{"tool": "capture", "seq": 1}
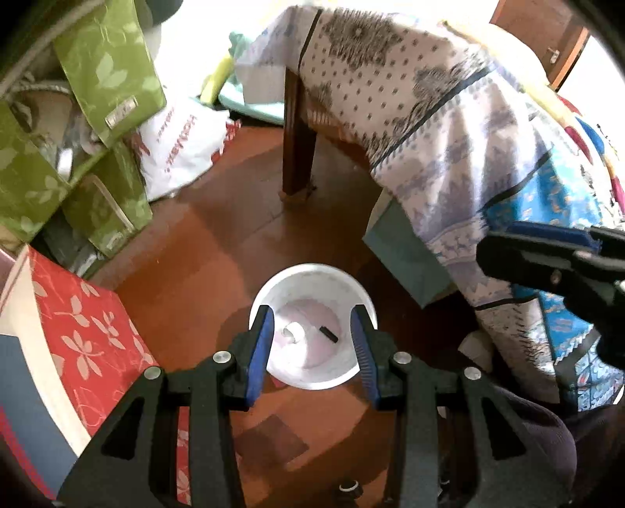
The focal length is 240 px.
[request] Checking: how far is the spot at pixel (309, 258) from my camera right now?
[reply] The spot at pixel (309, 258) sits about 0.584 meters away.
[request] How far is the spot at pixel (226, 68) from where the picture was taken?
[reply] It's roughly 0.629 meters from the lens.
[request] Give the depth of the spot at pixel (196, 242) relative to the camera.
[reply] It's roughly 0.564 meters from the lens.
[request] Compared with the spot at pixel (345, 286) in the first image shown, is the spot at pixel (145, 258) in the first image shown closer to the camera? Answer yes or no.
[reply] No
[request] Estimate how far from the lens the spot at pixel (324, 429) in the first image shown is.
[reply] Approximately 0.428 meters.
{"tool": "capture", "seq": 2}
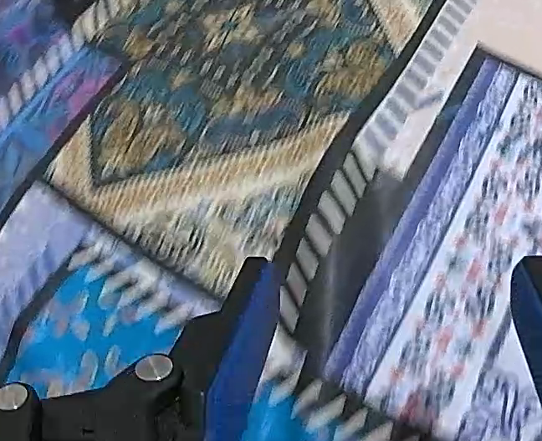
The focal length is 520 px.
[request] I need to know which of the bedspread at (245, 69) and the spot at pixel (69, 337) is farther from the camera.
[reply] Probably the bedspread at (245, 69).
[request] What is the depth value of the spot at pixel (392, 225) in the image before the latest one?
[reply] Roughly 0.507 meters.
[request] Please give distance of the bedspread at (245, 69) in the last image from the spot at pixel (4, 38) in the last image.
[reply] The distance is about 0.136 meters.
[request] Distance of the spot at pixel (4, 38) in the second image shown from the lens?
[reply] Roughly 0.237 meters from the viewpoint.
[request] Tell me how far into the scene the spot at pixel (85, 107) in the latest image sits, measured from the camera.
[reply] It's 0.243 meters away.
